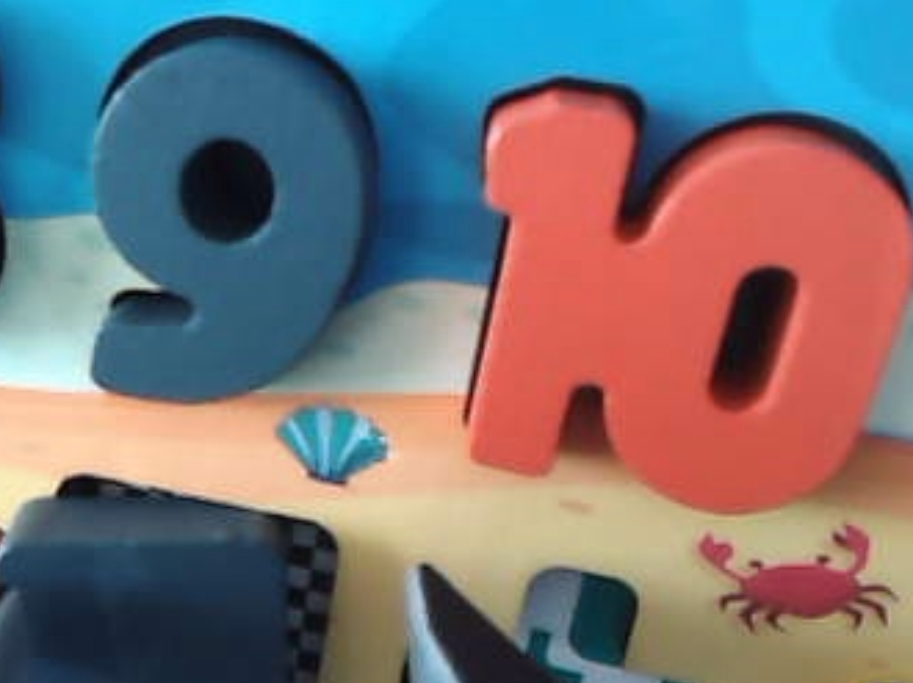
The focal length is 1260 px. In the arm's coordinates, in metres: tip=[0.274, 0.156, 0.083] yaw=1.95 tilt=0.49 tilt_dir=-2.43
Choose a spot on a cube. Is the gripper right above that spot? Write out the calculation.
Cube: pixel (153, 637)
Spot straight below the gripper: (213, 611)
Error right in the image ~ -0.007 m
Error up in the image ~ -0.004 m
Image right, in the arm's axes = (cos(yaw), sin(yaw)) = (cos(1.95), sin(1.95)) = (-0.370, 0.929)
Image up, in the arm's axes = (-sin(yaw), cos(yaw)) = (-0.929, -0.370)
Move = error right * image right + error up * image up = -0.007 * (-0.370, 0.929) + (-0.004) * (-0.929, -0.370) = (0.006, -0.005) m
Goal = tip + move = (0.274, 0.156) + (0.006, -0.005) = (0.280, 0.151) m
Length of the move = sqrt(0.006**2 + (-0.005)**2) = 0.008 m
Lined up (within 0.02 m)? 0.008 < 0.02, so yes
